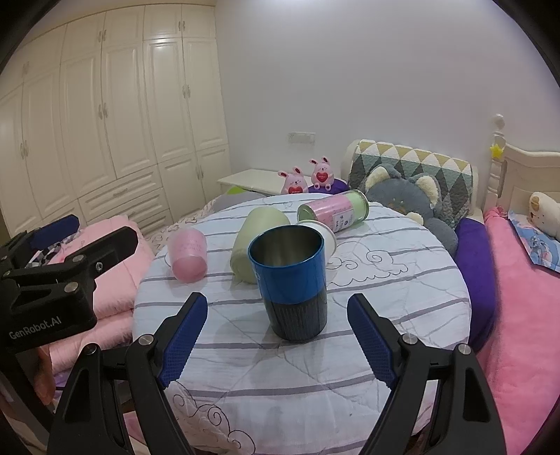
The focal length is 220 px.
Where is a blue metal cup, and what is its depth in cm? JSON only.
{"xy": [286, 256], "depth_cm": 21.4}
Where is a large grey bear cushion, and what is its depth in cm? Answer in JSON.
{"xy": [415, 196], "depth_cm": 75.5}
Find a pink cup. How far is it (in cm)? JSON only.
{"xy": [187, 244], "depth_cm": 30.2}
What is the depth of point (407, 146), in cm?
92.8
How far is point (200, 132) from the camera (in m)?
1.782
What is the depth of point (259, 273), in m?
0.172
